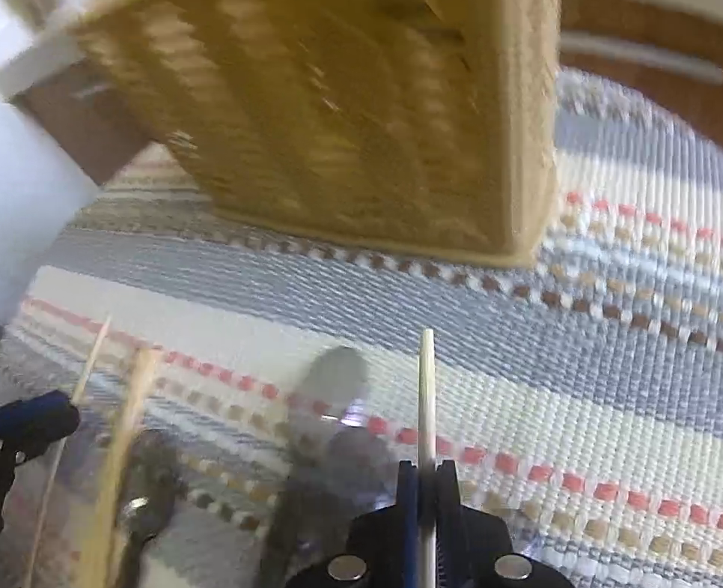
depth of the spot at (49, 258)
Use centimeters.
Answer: Its depth is about 31.8 cm.
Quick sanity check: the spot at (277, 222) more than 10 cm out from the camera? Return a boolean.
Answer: true
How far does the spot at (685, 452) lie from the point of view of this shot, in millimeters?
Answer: Estimated at 132 mm.
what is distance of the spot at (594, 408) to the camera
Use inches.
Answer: Around 6.0 in.
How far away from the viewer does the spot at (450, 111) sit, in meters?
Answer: I'd estimate 0.127 m.
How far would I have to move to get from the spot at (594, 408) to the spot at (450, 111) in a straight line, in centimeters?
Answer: Roughly 11.6 cm.
